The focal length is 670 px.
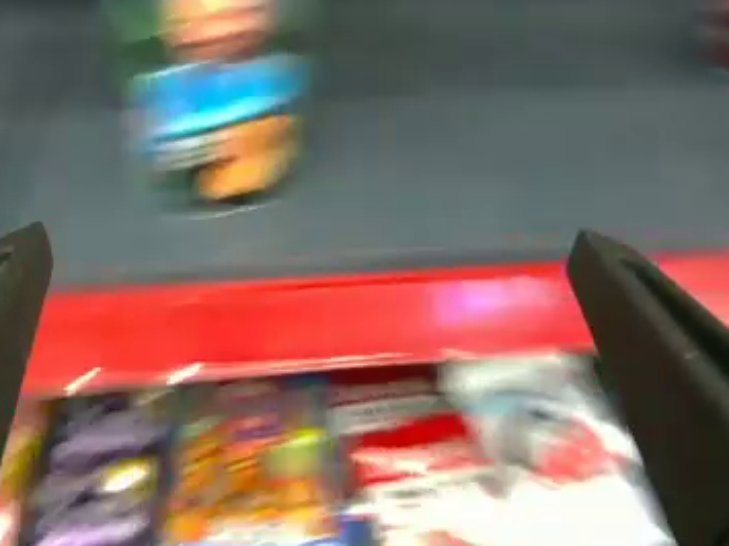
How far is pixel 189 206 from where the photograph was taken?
29.0cm

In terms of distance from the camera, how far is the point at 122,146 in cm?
32.0

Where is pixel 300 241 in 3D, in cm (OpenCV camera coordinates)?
(-2.7, -1.3, 27.9)

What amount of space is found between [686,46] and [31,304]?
47.1cm

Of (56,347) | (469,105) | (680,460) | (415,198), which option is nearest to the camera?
(680,460)

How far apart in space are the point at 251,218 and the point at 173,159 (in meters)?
0.05

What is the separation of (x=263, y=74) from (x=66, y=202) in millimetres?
107

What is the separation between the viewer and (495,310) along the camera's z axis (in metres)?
0.28

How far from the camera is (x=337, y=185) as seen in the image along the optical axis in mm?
312

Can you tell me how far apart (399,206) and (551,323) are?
0.264 ft

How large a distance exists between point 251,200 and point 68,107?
0.434ft

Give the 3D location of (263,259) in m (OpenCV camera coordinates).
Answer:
(-0.041, -0.005, 0.267)

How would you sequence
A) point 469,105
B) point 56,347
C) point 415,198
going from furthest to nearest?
point 469,105 > point 415,198 > point 56,347

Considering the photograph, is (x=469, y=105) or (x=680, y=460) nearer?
(x=680, y=460)

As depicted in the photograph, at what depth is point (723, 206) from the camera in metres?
0.33

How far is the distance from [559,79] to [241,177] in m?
0.23

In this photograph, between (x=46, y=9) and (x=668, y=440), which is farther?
(x=46, y=9)

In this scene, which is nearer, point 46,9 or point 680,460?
point 680,460

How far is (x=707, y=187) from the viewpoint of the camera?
34.3 cm

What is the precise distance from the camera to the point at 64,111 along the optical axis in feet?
1.12

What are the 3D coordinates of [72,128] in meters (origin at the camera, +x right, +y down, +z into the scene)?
(-0.150, -0.075, 0.329)

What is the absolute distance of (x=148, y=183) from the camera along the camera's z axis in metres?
0.30

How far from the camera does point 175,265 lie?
0.26 meters
